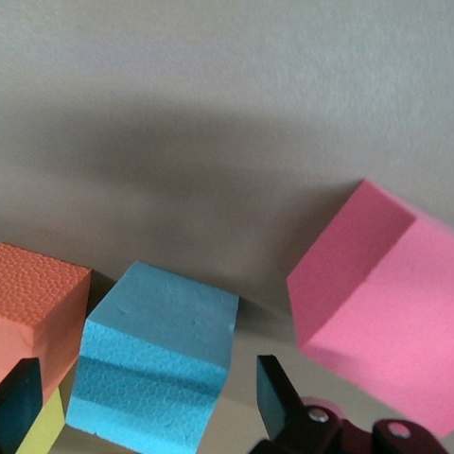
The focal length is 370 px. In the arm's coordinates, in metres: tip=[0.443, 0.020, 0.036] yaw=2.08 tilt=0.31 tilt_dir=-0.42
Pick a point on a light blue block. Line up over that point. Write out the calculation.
Light blue block: pixel (151, 364)
Going straight down, the gripper lands at: (149, 361)
Gap right in the image ≈ 0.007 m
Gap up in the image ≈ 0.015 m
Image right, in the arm's axes = (cos(yaw), sin(yaw)) = (cos(2.08), sin(2.08)) = (-0.487, 0.873)
Image up, in the arm's axes = (-sin(yaw), cos(yaw)) = (-0.873, -0.487)
Move = gap right × image right + gap up × image up = 0.007 × (-0.487, 0.873) + 0.015 × (-0.873, -0.487) = (-0.017, -0.001) m
New position = tip + move = (0.443, 0.020) + (-0.017, -0.001) = (0.426, 0.019) m
Length of the move = √((-0.017)² + (-0.001)²) = 0.017 m
Already lined up (within 0.02 m)? 0.017 < 0.02, so yes
